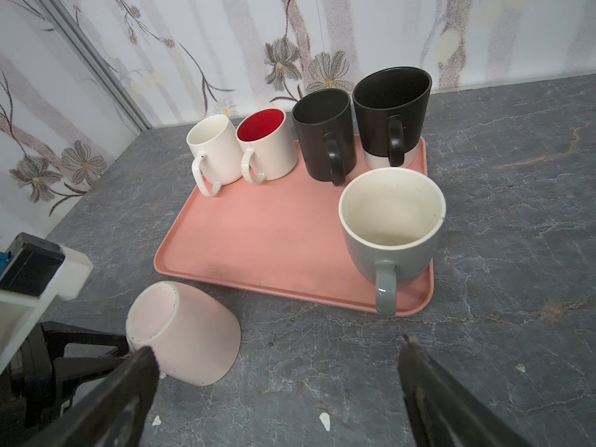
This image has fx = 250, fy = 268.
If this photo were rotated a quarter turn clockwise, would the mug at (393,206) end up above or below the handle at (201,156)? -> Below
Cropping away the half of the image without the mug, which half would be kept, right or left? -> Right
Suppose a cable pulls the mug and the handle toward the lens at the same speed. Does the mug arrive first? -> Yes
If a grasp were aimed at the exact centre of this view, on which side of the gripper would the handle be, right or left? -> Left
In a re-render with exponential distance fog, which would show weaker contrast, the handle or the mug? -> The handle
